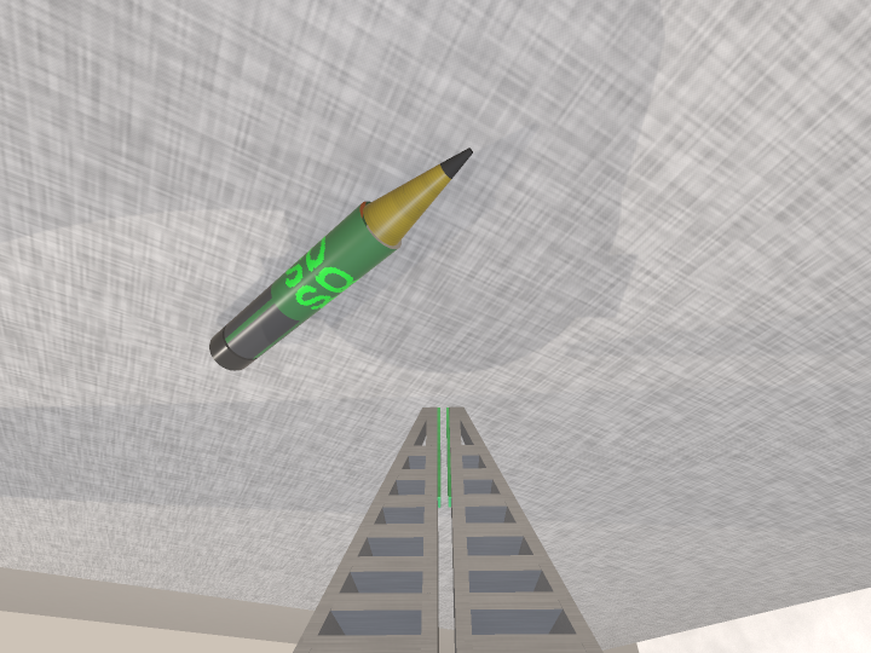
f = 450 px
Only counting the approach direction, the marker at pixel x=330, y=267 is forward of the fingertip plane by 8 mm.
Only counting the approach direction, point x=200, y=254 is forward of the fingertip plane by 22 mm.
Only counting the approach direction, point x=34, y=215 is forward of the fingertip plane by 22 mm.
